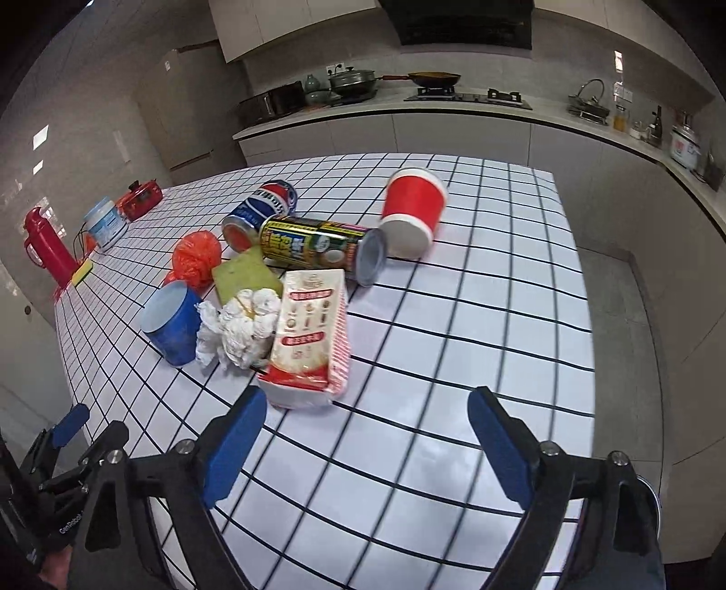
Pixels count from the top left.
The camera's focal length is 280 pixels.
Q1. The surface at (292,279) vs the surface at (159,163), which is nearer the lens?
A1. the surface at (292,279)

Q2. More than 30 centimetres between the camera and the surface at (225,513)?
A2. no

Q3. Compared with the surface at (442,527), is the surface at (291,133) closer to the camera?
A3. no

Q4. Estimate depth: the surface at (394,320). A rough figure will do. Spell it out.
A4. twenty-three centimetres

Q5. Quick sanity check: the surface at (546,235) more than 60 centimetres out from the camera?
A5. no

Q6. Next, the distance between the surface at (442,527) and the surface at (225,513). A rough figure will do. Spell it out.
A6. fifteen centimetres

